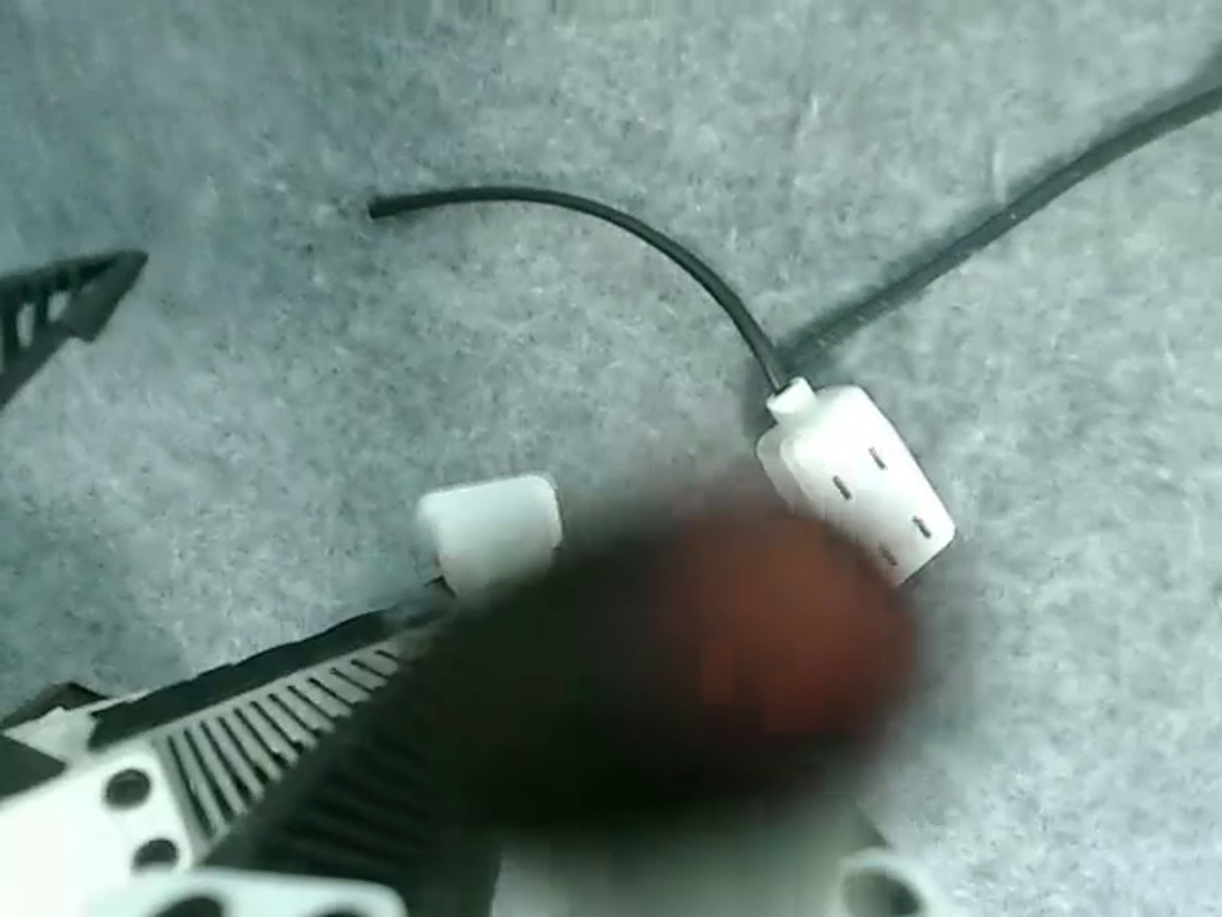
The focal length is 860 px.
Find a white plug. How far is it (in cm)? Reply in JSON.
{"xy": [833, 457], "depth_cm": 20.8}
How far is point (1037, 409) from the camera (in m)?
0.23
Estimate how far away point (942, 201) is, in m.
0.22
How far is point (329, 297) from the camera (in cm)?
22.7
